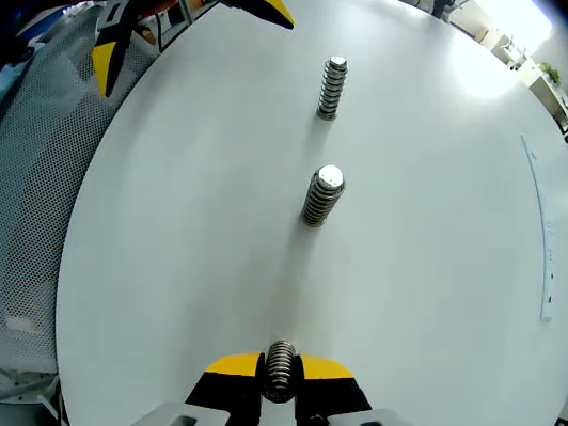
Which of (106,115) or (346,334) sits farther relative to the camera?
(106,115)

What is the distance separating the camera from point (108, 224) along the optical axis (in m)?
0.15

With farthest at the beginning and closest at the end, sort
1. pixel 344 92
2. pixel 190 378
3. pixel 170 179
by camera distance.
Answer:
1. pixel 344 92
2. pixel 170 179
3. pixel 190 378

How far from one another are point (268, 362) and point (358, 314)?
0.07 metres

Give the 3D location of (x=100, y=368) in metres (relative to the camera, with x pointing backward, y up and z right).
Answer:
(-0.112, -0.129, -0.161)

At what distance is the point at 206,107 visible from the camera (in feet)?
0.60

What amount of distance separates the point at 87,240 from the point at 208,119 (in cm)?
15.5

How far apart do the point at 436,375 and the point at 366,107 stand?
0.24m

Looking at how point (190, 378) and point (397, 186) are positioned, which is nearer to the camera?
point (190, 378)

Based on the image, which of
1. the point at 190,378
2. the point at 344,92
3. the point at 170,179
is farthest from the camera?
the point at 344,92

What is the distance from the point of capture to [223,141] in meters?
0.17

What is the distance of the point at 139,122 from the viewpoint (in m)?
0.18

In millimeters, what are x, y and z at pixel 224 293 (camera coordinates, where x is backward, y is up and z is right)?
(-137, -52, -39)

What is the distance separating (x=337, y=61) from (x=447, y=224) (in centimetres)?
15.0

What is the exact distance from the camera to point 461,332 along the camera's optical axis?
0.13 metres

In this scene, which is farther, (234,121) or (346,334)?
(234,121)

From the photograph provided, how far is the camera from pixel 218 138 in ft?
0.57

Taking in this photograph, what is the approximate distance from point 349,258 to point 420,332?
0.268 feet

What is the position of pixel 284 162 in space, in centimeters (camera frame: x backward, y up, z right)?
(-16.6, 3.7, 0.1)

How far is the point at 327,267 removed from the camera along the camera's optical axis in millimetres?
143

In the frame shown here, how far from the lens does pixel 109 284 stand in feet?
0.45

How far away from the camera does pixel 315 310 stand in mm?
135

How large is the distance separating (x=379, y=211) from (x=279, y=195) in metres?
0.07
